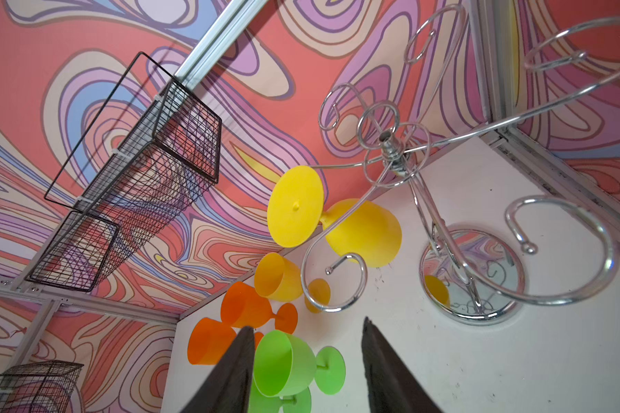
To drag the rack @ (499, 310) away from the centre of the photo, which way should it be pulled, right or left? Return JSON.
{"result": "right"}

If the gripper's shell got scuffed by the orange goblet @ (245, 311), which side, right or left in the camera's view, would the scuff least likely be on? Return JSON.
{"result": "right"}

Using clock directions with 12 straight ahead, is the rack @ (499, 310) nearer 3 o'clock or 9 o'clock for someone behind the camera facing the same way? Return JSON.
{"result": "3 o'clock"}

